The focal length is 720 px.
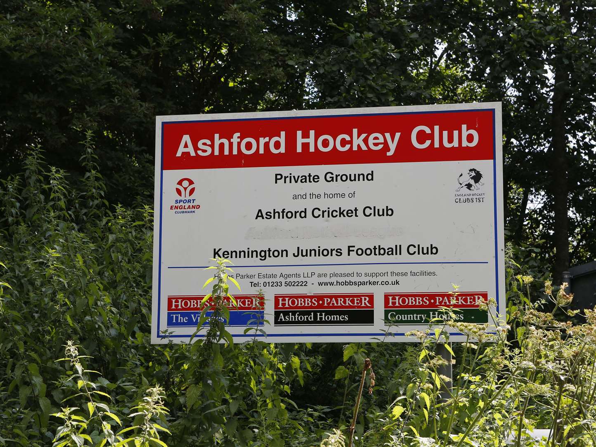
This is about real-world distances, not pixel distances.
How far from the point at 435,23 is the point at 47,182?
6563 mm

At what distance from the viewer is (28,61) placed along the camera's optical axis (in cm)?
885

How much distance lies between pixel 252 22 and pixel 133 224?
5.12m

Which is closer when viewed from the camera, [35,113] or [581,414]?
[581,414]

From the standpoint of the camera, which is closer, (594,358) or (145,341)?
(594,358)

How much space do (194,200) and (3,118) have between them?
19.4ft

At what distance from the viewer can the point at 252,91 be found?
36.8ft

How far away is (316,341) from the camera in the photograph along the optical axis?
407 centimetres

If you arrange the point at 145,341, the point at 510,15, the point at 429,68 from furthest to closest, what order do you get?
the point at 429,68
the point at 510,15
the point at 145,341

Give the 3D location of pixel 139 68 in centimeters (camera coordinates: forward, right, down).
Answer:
(992, -216, -211)

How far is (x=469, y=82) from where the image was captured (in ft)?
52.2

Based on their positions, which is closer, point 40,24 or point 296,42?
point 40,24

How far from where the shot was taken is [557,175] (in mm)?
13660

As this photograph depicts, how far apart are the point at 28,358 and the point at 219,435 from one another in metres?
1.33

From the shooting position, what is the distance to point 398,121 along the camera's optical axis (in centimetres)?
425

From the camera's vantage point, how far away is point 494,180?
4.10 meters

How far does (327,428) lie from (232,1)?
7.52 m

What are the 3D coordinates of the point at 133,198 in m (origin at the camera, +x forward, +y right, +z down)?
(9.36, -2.12, -0.32)

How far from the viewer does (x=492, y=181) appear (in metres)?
4.10

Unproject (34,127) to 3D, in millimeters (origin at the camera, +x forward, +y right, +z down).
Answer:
(9061, -3271, -1192)

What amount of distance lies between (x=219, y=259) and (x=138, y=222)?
1.95 m

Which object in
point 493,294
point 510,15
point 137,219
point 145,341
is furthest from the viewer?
point 510,15

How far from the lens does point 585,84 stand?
453 inches
